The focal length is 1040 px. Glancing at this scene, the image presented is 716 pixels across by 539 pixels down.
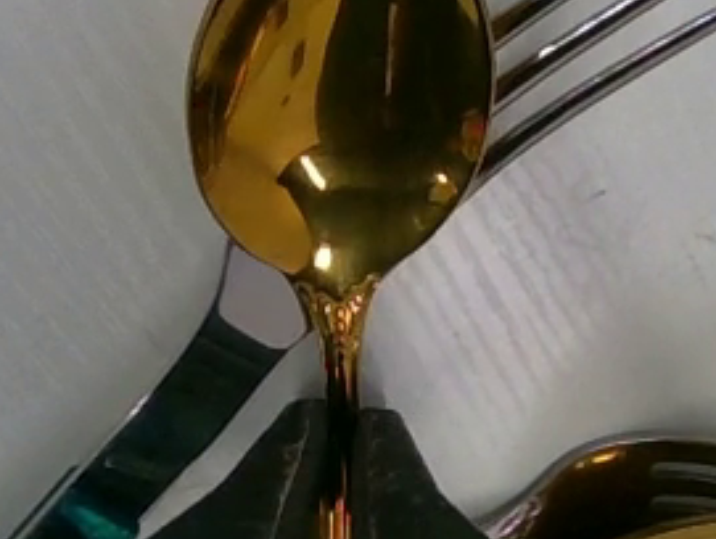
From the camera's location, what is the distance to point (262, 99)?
0.109 meters

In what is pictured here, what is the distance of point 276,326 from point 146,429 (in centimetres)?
2.3

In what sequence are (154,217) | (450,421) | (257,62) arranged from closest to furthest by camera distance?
1. (257,62)
2. (154,217)
3. (450,421)

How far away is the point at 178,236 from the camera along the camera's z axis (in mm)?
132

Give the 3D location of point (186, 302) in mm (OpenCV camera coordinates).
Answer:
(-22, 4, 136)

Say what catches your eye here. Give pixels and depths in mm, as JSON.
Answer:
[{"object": "silver fork", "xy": [606, 3], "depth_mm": 126}, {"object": "gold spoon", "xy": [342, 56], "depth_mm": 107}]

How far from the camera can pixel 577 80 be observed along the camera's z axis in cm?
13.0

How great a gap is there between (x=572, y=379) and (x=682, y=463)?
0.023m

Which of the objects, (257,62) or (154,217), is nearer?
(257,62)

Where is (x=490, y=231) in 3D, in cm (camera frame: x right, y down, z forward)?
(1.8, -0.5, 13.9)

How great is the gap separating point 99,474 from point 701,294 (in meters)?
0.089

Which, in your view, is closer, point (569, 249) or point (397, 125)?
point (397, 125)

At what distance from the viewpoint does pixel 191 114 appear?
11.4cm

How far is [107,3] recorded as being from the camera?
117 millimetres

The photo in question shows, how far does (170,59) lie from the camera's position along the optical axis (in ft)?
0.398

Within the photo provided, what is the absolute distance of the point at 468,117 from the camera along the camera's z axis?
0.113m

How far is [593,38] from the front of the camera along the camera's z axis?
128 mm

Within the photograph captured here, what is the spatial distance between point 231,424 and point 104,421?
0.057 feet
